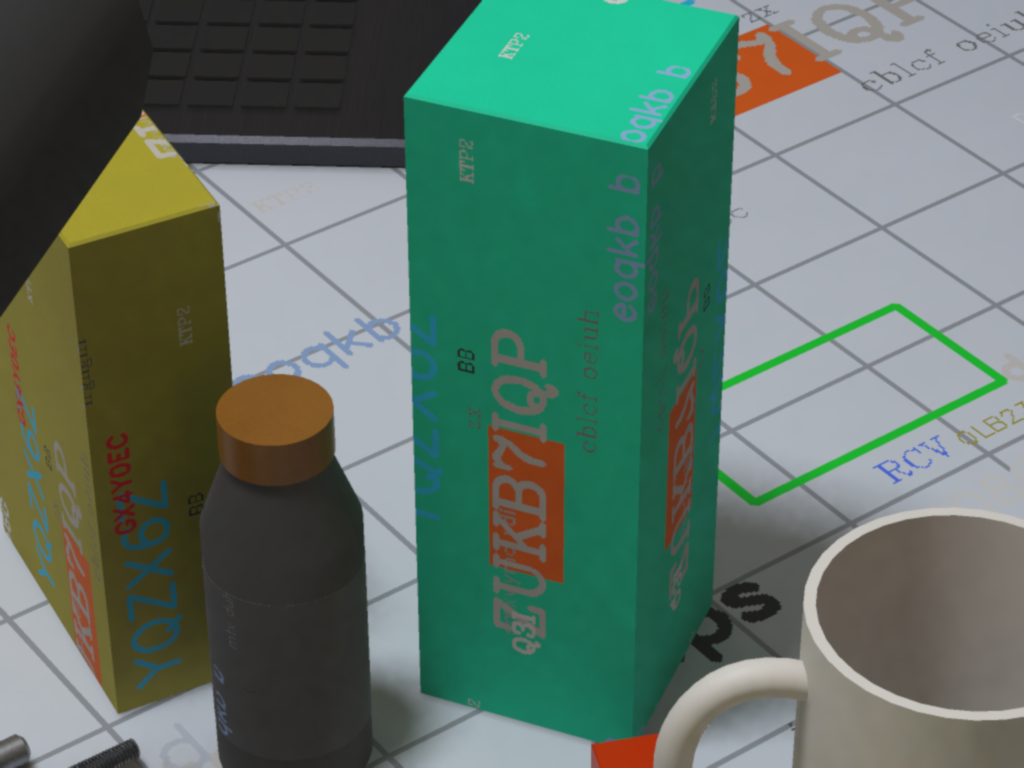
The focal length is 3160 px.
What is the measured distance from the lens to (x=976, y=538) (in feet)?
2.642

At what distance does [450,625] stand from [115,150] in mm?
251

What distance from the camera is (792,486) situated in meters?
0.966

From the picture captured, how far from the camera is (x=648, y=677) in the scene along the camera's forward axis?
0.870 metres

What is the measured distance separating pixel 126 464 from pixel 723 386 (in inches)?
9.47

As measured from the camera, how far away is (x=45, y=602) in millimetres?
924

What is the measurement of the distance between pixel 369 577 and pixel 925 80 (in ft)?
1.107

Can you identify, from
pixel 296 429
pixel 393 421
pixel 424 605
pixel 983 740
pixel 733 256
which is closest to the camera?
pixel 983 740

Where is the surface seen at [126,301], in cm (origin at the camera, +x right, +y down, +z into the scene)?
(-9.8, -2.1, 80.7)

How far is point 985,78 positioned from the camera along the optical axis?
115.4 centimetres

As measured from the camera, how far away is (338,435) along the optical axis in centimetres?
98.7

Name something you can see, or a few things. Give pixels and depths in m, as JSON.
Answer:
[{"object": "box", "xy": [568, 352], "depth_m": 0.798}]

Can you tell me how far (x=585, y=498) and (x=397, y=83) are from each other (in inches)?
13.37

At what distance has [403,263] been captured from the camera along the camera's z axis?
3.481 ft

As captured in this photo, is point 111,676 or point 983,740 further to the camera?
point 111,676

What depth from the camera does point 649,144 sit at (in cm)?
75.4

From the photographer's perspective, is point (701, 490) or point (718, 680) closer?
point (718, 680)

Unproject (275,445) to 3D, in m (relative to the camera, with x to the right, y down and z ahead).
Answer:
(-0.059, 0.015, 0.793)
